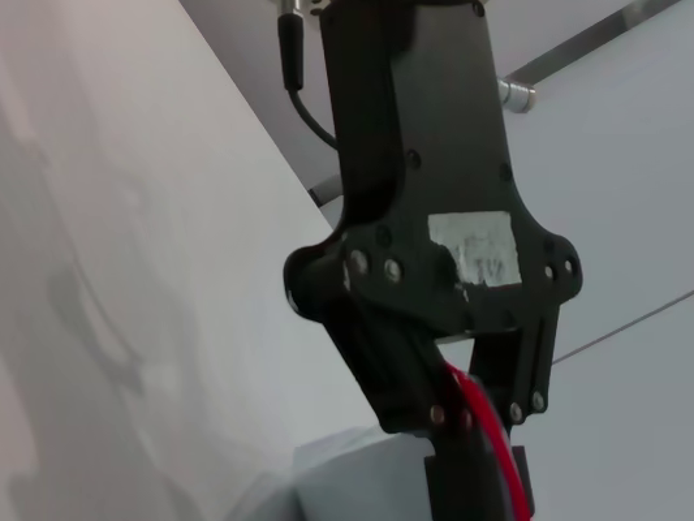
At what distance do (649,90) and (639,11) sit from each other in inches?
7.47

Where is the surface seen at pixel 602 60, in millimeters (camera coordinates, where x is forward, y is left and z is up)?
(1103, -355, 278)

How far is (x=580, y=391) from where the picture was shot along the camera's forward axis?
711 millimetres

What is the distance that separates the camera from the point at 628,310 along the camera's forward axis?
0.755 meters

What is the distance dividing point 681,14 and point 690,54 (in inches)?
4.21

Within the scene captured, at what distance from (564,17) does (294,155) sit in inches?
16.75

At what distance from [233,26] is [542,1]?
422 millimetres

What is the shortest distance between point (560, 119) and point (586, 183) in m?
0.156

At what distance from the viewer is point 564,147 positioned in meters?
0.998

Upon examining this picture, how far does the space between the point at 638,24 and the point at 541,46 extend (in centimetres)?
14.0

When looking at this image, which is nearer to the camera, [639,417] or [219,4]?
[639,417]

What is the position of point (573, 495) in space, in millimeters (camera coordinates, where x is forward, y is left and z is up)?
(639, -185, -192)

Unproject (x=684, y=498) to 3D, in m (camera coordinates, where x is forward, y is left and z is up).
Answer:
(0.593, -0.256, -0.181)

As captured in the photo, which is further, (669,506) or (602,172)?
(602,172)

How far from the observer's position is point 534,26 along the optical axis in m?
1.111

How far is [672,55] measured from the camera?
1.029 meters

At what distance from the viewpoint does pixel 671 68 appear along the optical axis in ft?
3.318

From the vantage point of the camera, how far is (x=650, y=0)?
111.9 centimetres

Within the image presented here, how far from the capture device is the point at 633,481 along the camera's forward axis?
62.3 centimetres

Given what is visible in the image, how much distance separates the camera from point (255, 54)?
3.377 feet
